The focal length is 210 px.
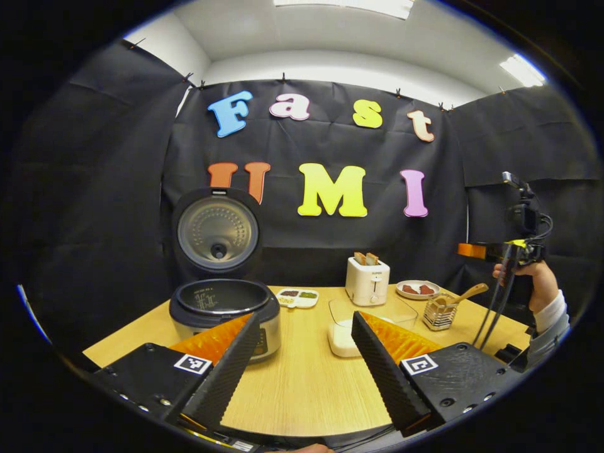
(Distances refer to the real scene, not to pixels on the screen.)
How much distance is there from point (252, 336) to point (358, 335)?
3.12 inches

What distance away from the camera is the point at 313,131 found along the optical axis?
0.96 m

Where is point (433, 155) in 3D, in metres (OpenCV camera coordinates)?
(0.749, -0.466, 0.903)

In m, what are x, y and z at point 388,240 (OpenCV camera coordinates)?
(0.431, 0.081, 0.935)

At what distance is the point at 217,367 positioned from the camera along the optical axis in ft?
0.22

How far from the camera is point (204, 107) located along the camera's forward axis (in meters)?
0.92

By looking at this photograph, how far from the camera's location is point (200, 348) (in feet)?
0.28

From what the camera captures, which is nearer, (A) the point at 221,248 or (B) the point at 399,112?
(A) the point at 221,248

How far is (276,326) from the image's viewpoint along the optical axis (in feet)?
1.05

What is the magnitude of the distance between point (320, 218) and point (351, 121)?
2.144 ft

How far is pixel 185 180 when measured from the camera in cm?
89.1

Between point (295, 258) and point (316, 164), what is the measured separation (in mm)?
535

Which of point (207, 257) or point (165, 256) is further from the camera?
point (165, 256)

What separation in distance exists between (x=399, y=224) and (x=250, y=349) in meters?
0.98

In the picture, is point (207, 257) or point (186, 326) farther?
point (207, 257)

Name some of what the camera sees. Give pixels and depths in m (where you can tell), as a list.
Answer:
- white toaster (367, 280): 0.604 m
- small divided dish (297, 297): 0.692 m
- wire chopstick holder (440, 312)
- wooden spoon (465, 295)
- rice cooker (224, 308)

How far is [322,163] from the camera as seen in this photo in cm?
95.8

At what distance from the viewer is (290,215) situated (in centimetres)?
94.7
